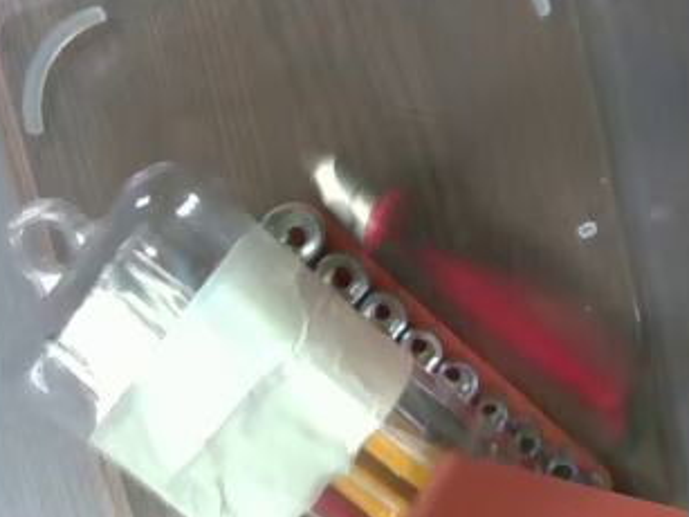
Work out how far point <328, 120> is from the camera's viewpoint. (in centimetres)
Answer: about 21.1 centimeters
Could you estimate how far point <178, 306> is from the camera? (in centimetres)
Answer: about 16.8 centimeters
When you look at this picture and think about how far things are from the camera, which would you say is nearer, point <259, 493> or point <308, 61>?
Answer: point <259, 493>
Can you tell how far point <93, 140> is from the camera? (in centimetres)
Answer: about 21.5 centimeters
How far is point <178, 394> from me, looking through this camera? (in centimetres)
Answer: about 16.9 centimeters
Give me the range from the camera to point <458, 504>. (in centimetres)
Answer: about 15.9 centimeters
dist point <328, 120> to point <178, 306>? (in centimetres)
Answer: about 7.4 centimeters
